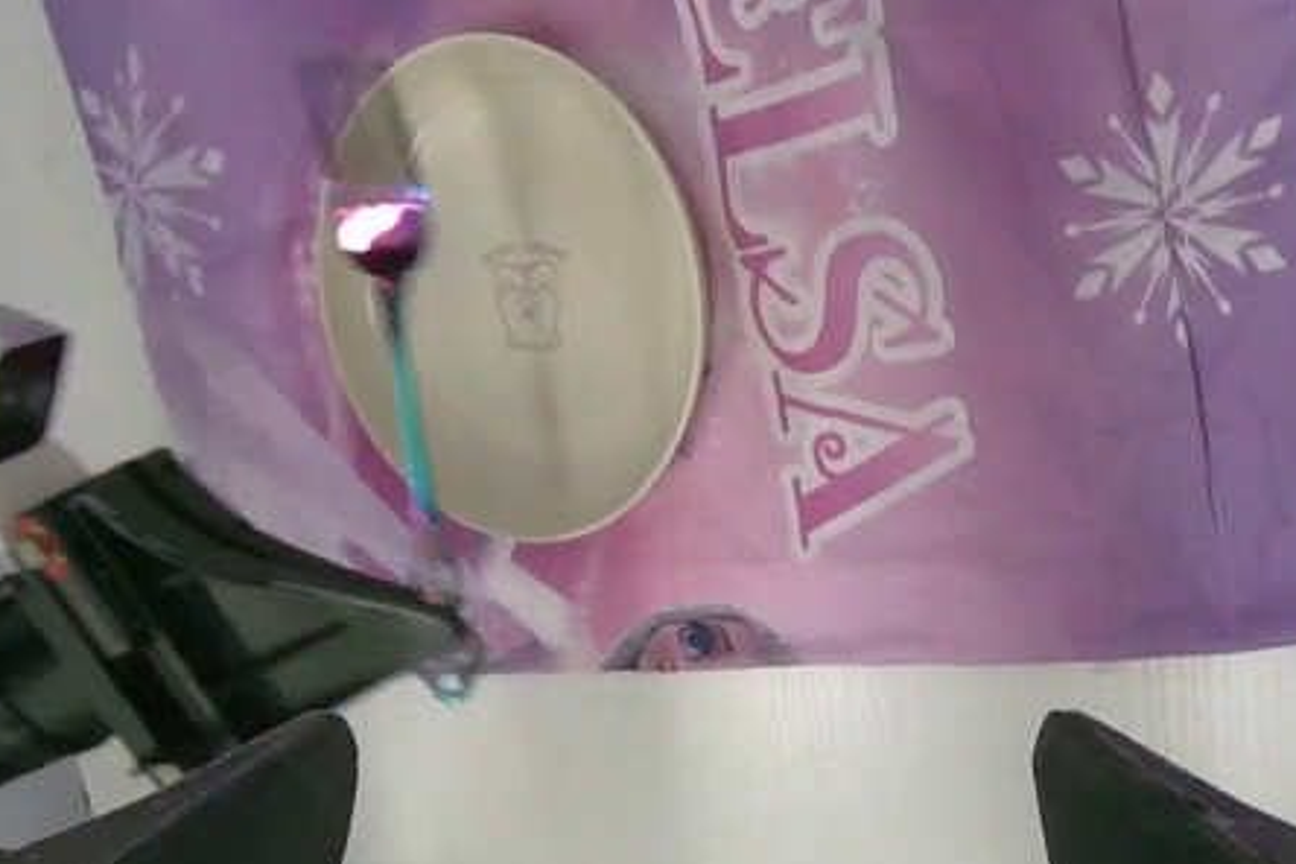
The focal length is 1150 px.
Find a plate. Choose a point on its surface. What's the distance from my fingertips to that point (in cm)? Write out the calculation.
Where the fingertips would meet: pixel (692, 722), depth ≈ 14.9 cm
Plate: pixel (556, 287), depth ≈ 46.3 cm
Ahead = object depth − fingertip depth = 46.3 − 14.9 = 31.4 cm
Right of the fingertips ≈ -6.3 cm
Down from the fingertips ≈ -13.3 cm
Straight-line distance = √(ahead² + right² + down²) = √(31.4² + (-6.3)² + (-13.3)²) = 34.7 cm
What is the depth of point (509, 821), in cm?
57.5
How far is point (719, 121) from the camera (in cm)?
40.8
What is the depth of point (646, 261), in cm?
43.6
